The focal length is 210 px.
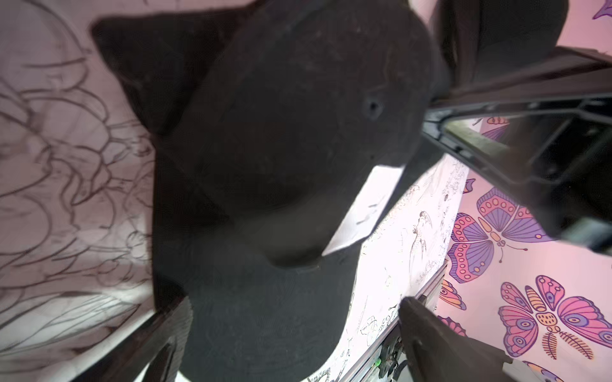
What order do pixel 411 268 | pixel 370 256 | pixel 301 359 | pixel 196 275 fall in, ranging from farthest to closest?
pixel 411 268, pixel 370 256, pixel 301 359, pixel 196 275

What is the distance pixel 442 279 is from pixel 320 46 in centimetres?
75.1

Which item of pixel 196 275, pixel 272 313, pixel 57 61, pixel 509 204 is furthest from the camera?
pixel 509 204

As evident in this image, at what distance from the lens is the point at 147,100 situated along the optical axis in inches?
3.04

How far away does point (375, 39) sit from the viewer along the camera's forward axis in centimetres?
8.0

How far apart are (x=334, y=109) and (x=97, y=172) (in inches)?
3.40

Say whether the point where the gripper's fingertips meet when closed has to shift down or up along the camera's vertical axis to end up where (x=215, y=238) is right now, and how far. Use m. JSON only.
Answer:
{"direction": "up", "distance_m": 0.027}

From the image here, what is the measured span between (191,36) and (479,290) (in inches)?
30.70

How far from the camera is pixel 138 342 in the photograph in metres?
0.065

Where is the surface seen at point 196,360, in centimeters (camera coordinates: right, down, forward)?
(-5.4, 8.9, 11.8)

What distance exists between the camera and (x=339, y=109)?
0.081m

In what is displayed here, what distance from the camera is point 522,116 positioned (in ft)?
0.359

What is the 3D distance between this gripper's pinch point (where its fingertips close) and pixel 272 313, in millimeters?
62

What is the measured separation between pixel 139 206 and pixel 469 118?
16.2 cm

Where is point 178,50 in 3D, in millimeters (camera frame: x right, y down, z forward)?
(-42, -46, 76)

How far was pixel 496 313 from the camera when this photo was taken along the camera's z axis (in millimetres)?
543

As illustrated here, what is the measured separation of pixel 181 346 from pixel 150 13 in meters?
0.115

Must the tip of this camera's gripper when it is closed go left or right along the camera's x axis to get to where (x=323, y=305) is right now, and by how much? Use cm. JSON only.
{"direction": "right", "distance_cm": 2.4}

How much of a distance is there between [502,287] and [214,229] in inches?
28.86

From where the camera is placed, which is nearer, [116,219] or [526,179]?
[116,219]

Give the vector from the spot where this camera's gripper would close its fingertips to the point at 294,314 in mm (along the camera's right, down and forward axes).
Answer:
(-1, 40, 67)

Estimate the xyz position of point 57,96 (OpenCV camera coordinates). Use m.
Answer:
(-0.071, -0.025, 0.064)

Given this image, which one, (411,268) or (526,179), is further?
(411,268)

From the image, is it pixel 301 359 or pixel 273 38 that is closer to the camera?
pixel 273 38

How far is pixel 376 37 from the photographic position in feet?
0.262

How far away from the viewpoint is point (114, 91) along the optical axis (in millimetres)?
72

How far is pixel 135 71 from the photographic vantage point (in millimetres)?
74
